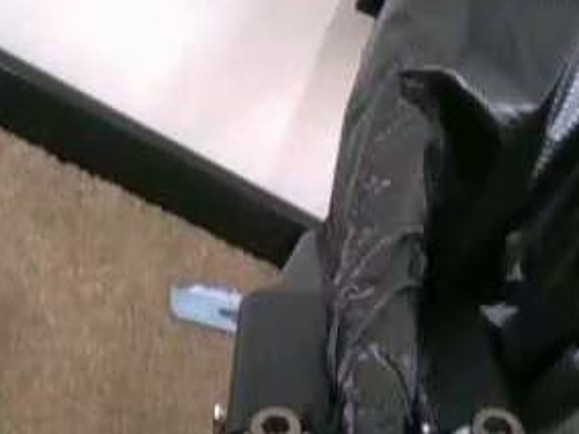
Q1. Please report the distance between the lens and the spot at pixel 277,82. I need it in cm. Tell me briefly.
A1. Depth: 45.8 centimetres.

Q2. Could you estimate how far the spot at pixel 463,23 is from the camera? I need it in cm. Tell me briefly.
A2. Maybe 13.4 centimetres.

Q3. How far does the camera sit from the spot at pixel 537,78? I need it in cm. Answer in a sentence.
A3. It's about 13.2 centimetres away.

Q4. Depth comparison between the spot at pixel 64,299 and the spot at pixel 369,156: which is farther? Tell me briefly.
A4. the spot at pixel 64,299

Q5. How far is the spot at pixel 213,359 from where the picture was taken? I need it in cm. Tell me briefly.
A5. Looks like 49.2 centimetres.

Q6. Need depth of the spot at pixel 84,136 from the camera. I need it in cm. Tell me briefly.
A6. Depth: 48.0 centimetres.

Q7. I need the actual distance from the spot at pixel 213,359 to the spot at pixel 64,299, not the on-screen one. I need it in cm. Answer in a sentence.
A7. I get 11.3 centimetres.

